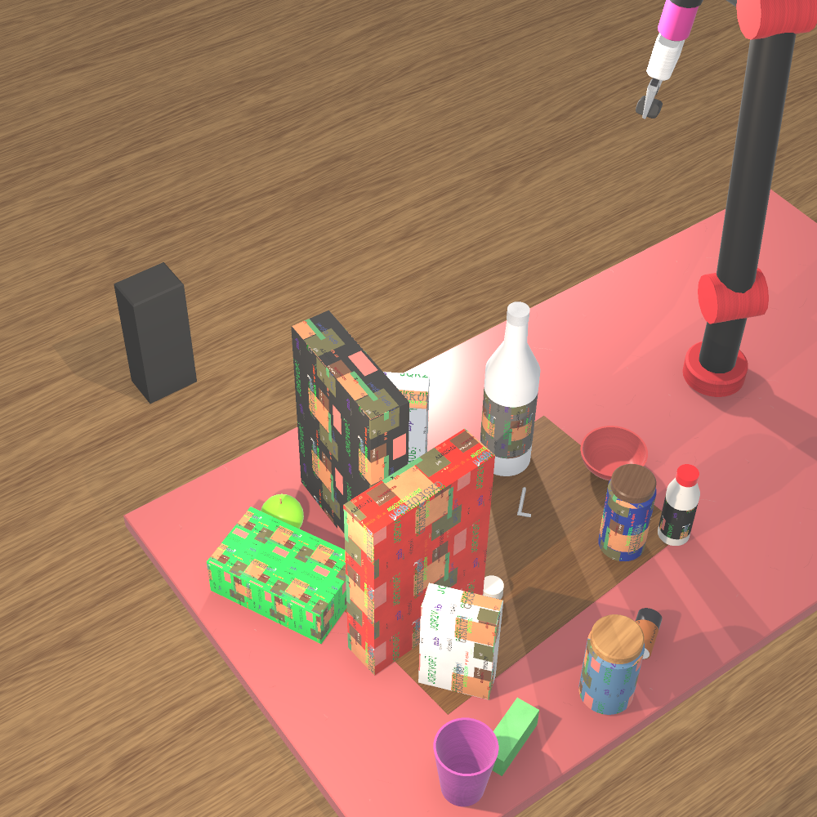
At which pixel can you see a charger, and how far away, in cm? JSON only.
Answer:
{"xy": [652, 109], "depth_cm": 234.1}

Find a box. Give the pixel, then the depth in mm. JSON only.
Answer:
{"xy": [281, 574], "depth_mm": 1946}

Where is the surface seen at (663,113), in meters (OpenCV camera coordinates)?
(0.727, -0.839, 4.201)

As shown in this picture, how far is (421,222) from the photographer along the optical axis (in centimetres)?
387.1

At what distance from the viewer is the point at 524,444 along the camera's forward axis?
6.926 ft

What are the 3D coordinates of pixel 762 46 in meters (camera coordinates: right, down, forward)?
(0.452, -0.463, 1.883)

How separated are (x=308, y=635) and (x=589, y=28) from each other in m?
2.999

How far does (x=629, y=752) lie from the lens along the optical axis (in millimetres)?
2837

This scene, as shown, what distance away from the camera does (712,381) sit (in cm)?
224.0

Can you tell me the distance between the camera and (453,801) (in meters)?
1.794

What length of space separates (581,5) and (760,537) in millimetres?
2867

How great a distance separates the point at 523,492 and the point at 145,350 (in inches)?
55.83

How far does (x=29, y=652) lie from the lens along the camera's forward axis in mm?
2971

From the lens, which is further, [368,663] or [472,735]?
[368,663]

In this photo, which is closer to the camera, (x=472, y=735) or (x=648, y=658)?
(x=472, y=735)

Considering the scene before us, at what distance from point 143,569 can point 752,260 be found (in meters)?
1.560

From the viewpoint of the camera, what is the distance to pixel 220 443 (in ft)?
10.991

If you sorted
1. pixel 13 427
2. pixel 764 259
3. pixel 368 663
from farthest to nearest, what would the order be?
pixel 13 427 → pixel 764 259 → pixel 368 663

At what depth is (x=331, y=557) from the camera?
1966mm
